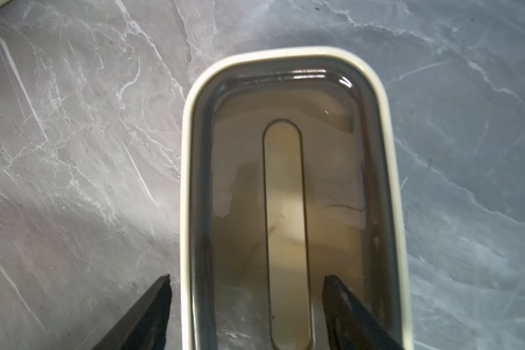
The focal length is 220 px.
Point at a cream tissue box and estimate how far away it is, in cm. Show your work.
Location: (290, 175)
Endpoints: (180, 211), (400, 200)
Size in the image = √((400 − 180)² + (211 − 200)²) = 220 px
True size ≈ 12.1 cm
Distance = focal length × true size / size in the image = 220 × 12.1 / 220 = 12.1 cm
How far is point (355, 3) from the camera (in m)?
0.201
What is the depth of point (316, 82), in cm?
12.9
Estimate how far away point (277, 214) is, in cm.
12.9
